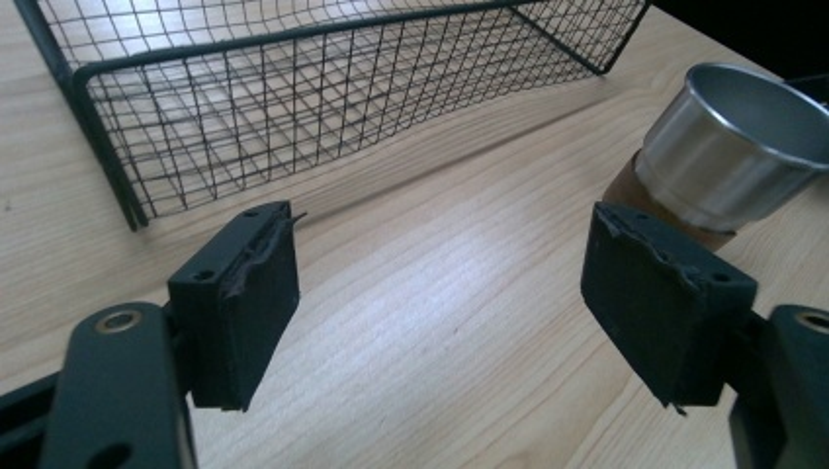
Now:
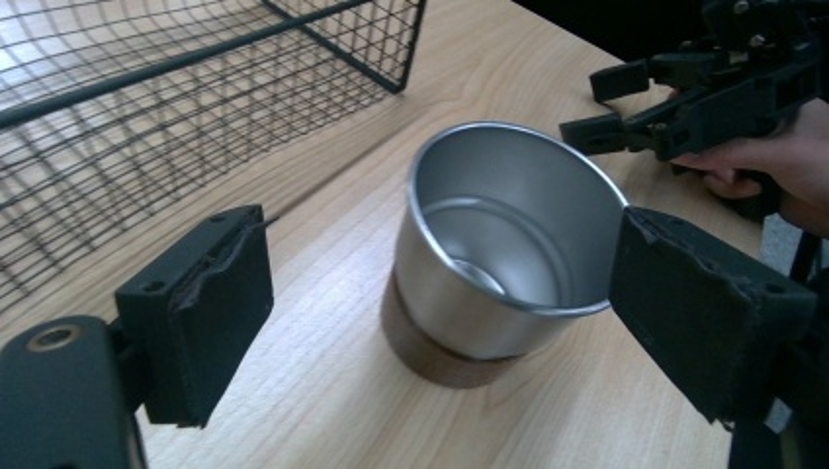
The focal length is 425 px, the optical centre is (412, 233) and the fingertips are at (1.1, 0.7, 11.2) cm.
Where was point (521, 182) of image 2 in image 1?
[753, 113]
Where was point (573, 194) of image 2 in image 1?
[791, 127]
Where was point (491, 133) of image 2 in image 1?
[734, 77]
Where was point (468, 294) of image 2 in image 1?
[731, 145]
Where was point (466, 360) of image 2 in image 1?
[686, 226]
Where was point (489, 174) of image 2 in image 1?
[731, 105]
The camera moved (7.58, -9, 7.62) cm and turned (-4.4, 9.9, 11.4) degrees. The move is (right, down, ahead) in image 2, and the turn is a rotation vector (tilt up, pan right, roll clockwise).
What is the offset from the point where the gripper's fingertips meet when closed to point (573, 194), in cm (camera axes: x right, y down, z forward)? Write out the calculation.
In image 1: (791, 127)
Lens distortion: small
With the camera's turn undone = (791, 127) rotated by (4.4, -9.9, -11.4) degrees = (657, 47)
Parallax in y = 47 - 194 = -147 px
Pixels from centre = 47 - 233 = -186 px
Depth = (focal length * move down - pixels from centre * move ahead) / parallax = (425 * (-9) - (-186) * 7.62) / (-147) = (-3825 - (-1417.32)) / (-147) = -2407.68 / (-147) = 16.4 cm
Right of the camera = (x - centre x) * depth / focal length = (573 - 412) * 16.4 / 425 = 6.2 cm
Down from the camera = (y - centre y) * depth / focal length = (194 - 233) * 16.4 / 425 = -1.5 cm
From the fingertips = (right, down, depth) - fingertips = (6.2, -1.5, 16.4) - (1.1, 0.7, 11.2) = (5.1, -2.2, 5.2) cm
Would closing now pinch that exact spot? no
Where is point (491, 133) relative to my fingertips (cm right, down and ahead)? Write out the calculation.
In image 1: (734, 77)
Lens distortion: small
With the camera's turn undone = (734, 77) rotated by (4.4, -9.9, -11.4) degrees = (604, 6)
Parallax in y = 6 - 133 = -127 px
Pixels from centre = 6 - 233 = -227 px
Depth = (focal length * move down - pixels from centre * move ahead) / parallax = (425 * (-9) - (-227) * 7.62) / (-127) = (-3825 - (-1729.74)) / (-127) = -2095.26 / (-127) = 16.5 cm
Right of the camera = (x - centre x) * depth / focal length = (491 - 412) * 16.5 / 425 = 3.1 cm
Down from the camera = (y - centre y) * depth / focal length = (133 - 233) * 16.5 / 425 = -3.9 cm
From the fingertips = (right, down, depth) - fingertips = (3.1, -3.9, 16.5) - (1.1, 0.7, 11.2) = (2.0, -4.6, 5.3) cm
Would closing now pinch that exact spot? no
